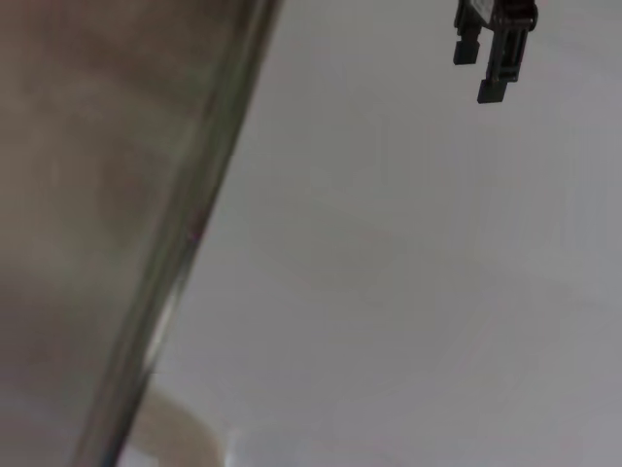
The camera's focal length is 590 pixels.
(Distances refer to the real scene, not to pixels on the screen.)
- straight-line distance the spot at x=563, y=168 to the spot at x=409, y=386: 251 millimeters
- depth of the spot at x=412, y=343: 472 millimeters
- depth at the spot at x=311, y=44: 519 millimeters
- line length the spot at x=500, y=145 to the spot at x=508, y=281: 126 millimeters
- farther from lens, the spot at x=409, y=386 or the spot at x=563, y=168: the spot at x=563, y=168
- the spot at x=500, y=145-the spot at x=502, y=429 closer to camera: the spot at x=502, y=429
